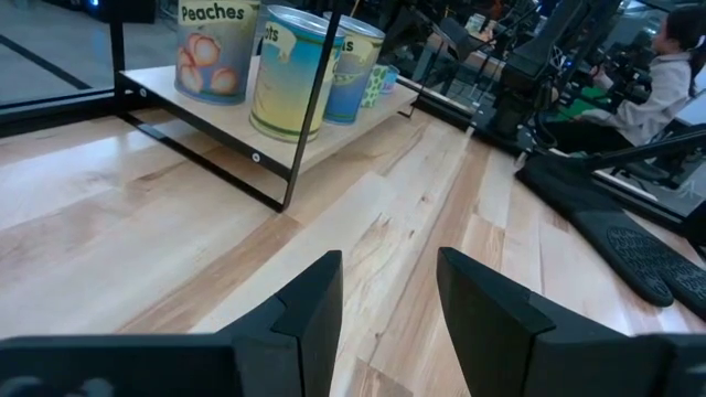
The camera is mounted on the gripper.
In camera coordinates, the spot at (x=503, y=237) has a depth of 41.3 cm.
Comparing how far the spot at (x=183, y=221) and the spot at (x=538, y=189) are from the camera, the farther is the spot at (x=538, y=189).
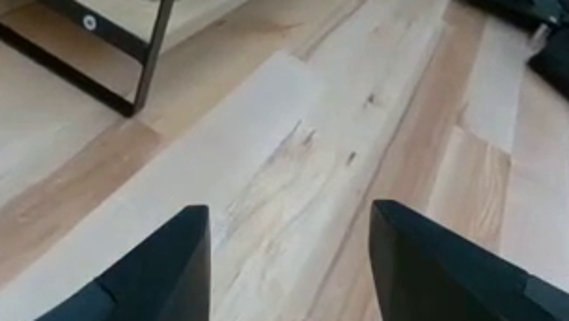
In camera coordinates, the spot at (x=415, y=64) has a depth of 49.5 cm.
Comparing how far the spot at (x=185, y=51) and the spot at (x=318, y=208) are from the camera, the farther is the spot at (x=185, y=51).
